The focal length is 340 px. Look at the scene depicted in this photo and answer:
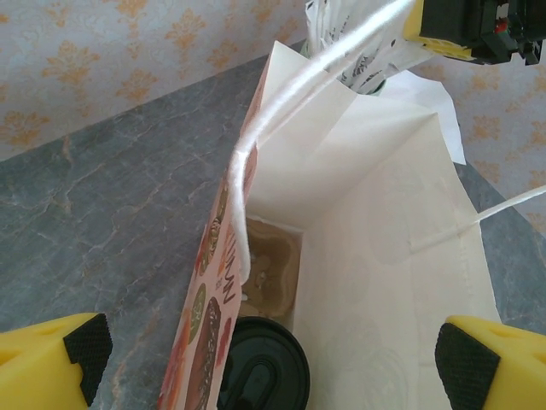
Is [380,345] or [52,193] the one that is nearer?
[380,345]

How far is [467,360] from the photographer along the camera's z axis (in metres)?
0.081

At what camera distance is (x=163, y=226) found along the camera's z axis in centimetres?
39.9

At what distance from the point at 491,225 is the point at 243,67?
1.648 ft

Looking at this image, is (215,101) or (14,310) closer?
(14,310)

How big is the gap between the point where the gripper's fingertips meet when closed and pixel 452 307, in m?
0.122

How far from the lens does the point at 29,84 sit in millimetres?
329

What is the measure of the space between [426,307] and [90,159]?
0.395m

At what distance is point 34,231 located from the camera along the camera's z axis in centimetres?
35.5

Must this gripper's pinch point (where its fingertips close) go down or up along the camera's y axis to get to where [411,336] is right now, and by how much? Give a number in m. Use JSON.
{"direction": "down", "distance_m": 0.042}

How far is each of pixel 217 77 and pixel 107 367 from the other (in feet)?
1.387

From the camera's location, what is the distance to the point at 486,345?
7.4 cm

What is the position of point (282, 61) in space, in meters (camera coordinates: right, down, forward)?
(0.008, -0.080, 0.186)

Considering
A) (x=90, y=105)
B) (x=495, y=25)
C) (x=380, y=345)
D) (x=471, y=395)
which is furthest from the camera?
(x=90, y=105)

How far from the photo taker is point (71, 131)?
0.413 m

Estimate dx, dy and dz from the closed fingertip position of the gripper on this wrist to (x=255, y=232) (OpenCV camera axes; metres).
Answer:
(-0.017, -0.003, 0.304)

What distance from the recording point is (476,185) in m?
0.607

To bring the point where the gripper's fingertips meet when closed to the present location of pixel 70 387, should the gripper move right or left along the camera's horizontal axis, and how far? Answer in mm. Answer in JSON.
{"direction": "left", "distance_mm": 48}

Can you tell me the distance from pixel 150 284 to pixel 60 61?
0.806ft

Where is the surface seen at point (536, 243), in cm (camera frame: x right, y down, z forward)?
(47.2, 6.7, 58.7)

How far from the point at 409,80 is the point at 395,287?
51.1 centimetres

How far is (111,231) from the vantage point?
37.9cm

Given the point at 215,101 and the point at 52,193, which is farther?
the point at 215,101

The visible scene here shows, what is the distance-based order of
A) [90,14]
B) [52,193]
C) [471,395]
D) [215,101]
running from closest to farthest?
[471,395] → [90,14] → [52,193] → [215,101]

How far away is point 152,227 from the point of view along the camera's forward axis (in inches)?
15.56

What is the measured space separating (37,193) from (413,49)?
42.4 cm

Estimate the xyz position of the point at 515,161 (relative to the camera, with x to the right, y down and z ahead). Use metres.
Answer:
(0.468, -0.083, 0.630)
